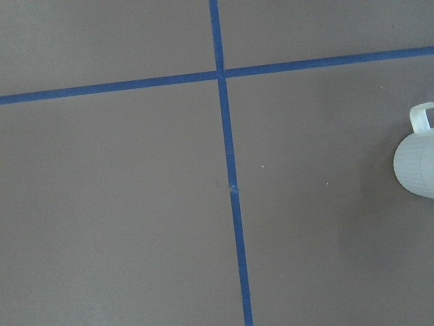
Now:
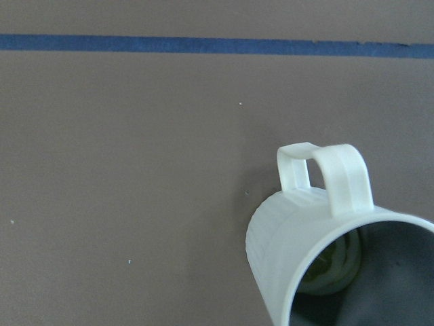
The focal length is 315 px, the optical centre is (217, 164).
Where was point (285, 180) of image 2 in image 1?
[415, 126]
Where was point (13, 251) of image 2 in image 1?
[264, 182]
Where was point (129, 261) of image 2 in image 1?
[327, 183]
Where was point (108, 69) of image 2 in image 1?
[308, 77]
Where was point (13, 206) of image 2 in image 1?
[263, 157]
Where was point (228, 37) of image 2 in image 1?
[371, 51]
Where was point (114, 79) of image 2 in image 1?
[311, 82]
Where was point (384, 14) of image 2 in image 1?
out of view
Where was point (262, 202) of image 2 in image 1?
[401, 142]
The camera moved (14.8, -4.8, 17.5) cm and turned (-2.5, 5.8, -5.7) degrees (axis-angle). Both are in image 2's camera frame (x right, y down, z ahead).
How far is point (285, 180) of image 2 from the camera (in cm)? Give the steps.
Match in image 1: (415, 126)
Lens distortion: small
Without the rotation = (415, 126) rotated by (2.5, -5.8, 5.7) degrees = (377, 132)
Parallax in x = 377 - 285 = 92 px
Pixels from centre = 377 - 217 = 160 px
Depth = (focal length * move right - pixels from centre * move ahead) / parallax = (315 * 14.8 - 160 * 17.5) / 92 = (4662 - 2800) / 92 = 1862 / 92 = 20.2 cm
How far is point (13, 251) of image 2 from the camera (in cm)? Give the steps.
Match in image 1: (264, 182)
Lens distortion: small
Without the rotation = (264, 182) rotated by (2.5, -5.8, 5.7) degrees = (230, 171)
Parallax in x = 230 - 13 = 217 px
Pixels from centre = 230 - 217 = 13 px
Depth = (focal length * move right - pixels from centre * move ahead) / parallax = (315 * 14.8 - 13 * 17.5) / 217 = (4662 - 227.5) / 217 = 4434.5 / 217 = 20.4 cm
